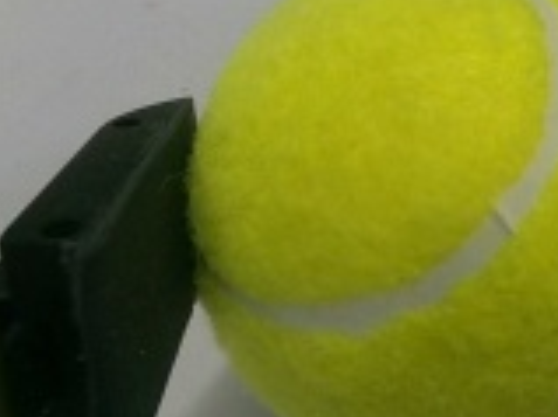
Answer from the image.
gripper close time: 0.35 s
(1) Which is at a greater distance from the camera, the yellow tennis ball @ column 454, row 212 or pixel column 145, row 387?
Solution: pixel column 145, row 387
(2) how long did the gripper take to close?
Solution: it took 0.35 s to close.
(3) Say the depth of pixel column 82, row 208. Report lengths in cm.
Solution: 7.8 cm
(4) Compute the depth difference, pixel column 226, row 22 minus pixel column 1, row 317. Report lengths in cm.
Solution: 10.8 cm
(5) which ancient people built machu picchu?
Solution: the inca
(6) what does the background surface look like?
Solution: plain and pale grey
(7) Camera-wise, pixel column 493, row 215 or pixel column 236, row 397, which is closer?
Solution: pixel column 493, row 215
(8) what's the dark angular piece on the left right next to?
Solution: it's right up against a yellow tennis ball.
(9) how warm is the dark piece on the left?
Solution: can't tell from a photo
